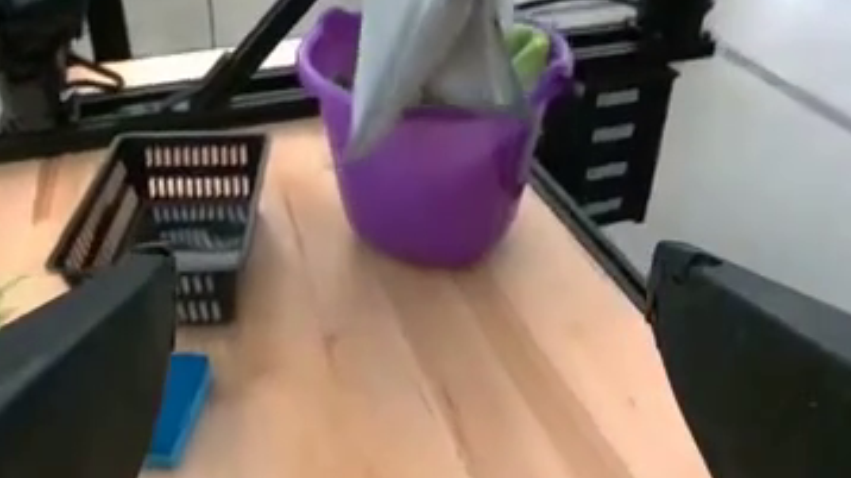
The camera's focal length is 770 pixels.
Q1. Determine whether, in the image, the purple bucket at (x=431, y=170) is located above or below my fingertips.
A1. above

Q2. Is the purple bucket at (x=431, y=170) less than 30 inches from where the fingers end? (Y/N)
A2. Y

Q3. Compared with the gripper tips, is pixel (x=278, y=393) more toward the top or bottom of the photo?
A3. bottom

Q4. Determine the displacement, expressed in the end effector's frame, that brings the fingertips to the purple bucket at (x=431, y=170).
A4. 1.4 inches to the right, 4.4 inches down and 12.5 inches forward

